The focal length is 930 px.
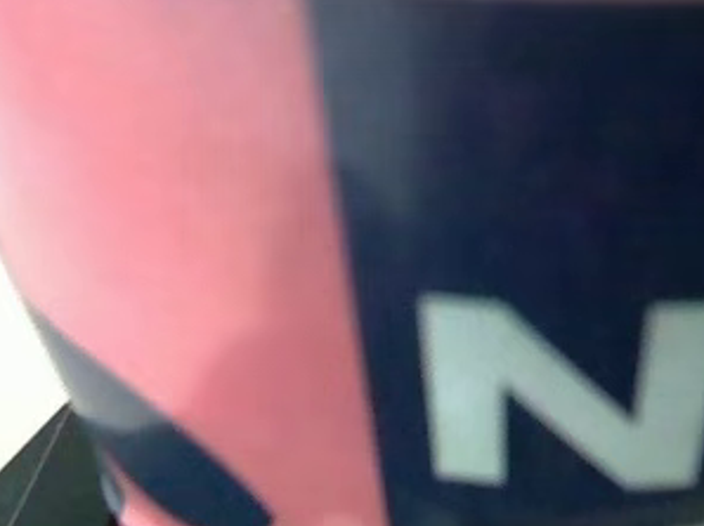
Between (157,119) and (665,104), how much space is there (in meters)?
0.024

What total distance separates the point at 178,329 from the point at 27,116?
0.045ft

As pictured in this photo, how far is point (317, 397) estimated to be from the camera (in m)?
0.052

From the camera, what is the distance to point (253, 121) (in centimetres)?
4.3

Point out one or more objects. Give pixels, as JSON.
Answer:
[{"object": "tube", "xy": [665, 232]}]

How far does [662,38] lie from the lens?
36mm

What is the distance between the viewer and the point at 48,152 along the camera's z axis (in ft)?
0.165

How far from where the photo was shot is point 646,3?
0.117ft

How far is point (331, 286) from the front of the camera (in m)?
0.047

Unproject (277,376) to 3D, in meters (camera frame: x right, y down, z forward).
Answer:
(-0.004, 0.006, 0.052)

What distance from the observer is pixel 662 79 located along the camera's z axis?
0.036m

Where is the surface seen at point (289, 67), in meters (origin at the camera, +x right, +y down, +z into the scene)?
(-0.003, -0.009, 0.041)

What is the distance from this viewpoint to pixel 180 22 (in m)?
0.042
